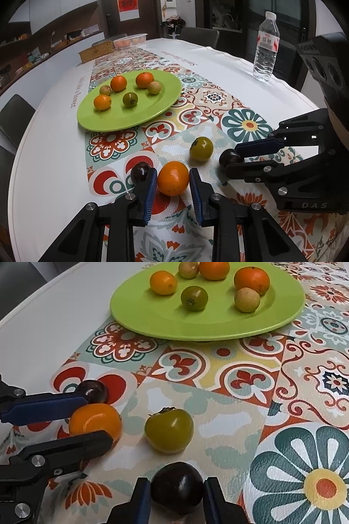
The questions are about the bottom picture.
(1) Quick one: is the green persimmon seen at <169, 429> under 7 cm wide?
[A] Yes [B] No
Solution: A
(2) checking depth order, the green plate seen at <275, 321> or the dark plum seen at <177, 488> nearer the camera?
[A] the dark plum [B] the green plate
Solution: A
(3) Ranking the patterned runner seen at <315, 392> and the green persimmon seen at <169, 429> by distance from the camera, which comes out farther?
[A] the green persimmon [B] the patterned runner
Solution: B
